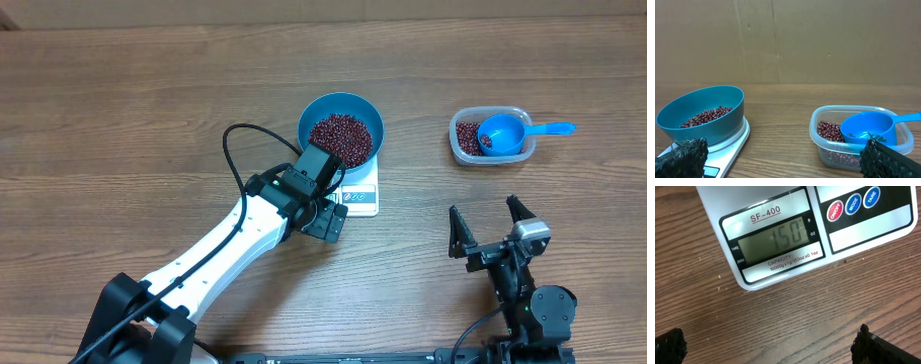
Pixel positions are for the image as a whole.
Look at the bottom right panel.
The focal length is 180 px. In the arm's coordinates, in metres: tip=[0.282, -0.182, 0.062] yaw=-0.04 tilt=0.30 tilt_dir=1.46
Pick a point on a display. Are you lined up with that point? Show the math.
Display: at (773, 238)
Where the gripper would land: (771, 301)
Gap right in the picture ≈ 0.001 m
Gap up in the picture ≈ 0.055 m
Picture right, in the arm's axes = (cos(yaw), sin(yaw)) = (cos(-0.04), sin(-0.04)) = (0.999, -0.040)
Picture up, in the arm's axes = (-sin(yaw), cos(yaw)) = (0.040, 0.999)
Move = gap right × picture right + gap up × picture up = 0.001 × (0.999, -0.040) + 0.055 × (0.040, 0.999) = (0.003, 0.055) m
Goal = tip + move = (0.282, -0.182) + (0.003, 0.055) = (0.285, -0.127) m
Distance to move = √(0.003² + 0.055²) = 0.055 m
Lined up (within 0.02 m)? 0.055 ≥ 0.02, so no
